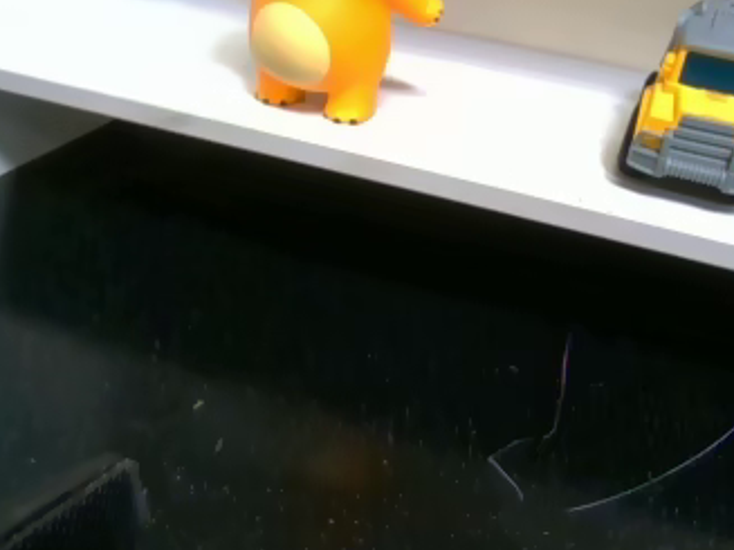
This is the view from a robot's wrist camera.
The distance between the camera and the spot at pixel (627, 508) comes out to 27 cm.
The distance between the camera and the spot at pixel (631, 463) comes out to 29 cm.
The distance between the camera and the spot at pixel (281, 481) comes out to 29 cm.
